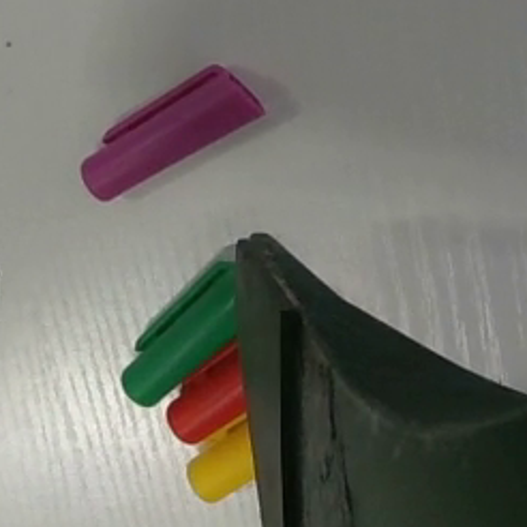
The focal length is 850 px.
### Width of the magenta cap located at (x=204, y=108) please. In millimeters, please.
14 millimetres.

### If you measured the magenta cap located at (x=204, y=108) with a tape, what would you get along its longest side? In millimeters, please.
41 millimetres.

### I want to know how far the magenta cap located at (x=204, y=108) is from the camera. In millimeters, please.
177 millimetres.

